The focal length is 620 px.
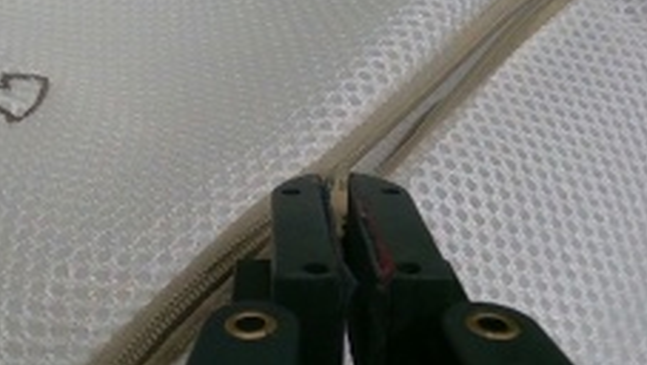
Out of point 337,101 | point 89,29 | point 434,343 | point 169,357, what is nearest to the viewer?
point 434,343

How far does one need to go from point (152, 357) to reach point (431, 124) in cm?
8.3

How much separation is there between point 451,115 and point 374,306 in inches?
3.23

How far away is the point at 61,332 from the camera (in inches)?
4.33

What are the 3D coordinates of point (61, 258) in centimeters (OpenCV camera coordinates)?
(-5.5, 1.6, 12.4)

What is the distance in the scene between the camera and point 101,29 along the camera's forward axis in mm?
201

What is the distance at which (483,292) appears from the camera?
137 millimetres

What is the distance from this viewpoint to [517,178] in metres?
0.148

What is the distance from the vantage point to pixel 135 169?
15.2 cm

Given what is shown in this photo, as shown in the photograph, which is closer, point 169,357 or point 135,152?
point 169,357

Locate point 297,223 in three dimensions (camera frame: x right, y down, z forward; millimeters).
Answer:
(-4, 6, 89)

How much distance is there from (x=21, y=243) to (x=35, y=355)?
3.3 centimetres

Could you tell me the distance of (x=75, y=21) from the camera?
20.3 centimetres

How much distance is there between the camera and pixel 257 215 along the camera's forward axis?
121 mm

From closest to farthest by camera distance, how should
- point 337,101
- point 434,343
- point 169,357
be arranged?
1. point 434,343
2. point 169,357
3. point 337,101

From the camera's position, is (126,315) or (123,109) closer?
(126,315)

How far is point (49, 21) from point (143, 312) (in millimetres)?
134

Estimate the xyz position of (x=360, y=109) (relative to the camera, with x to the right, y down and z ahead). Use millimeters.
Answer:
(8, -17, 145)

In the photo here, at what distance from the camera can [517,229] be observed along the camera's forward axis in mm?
143

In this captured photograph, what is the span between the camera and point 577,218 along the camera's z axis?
0.153 metres

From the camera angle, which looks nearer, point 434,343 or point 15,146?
point 434,343

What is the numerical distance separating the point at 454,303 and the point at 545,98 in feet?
0.351
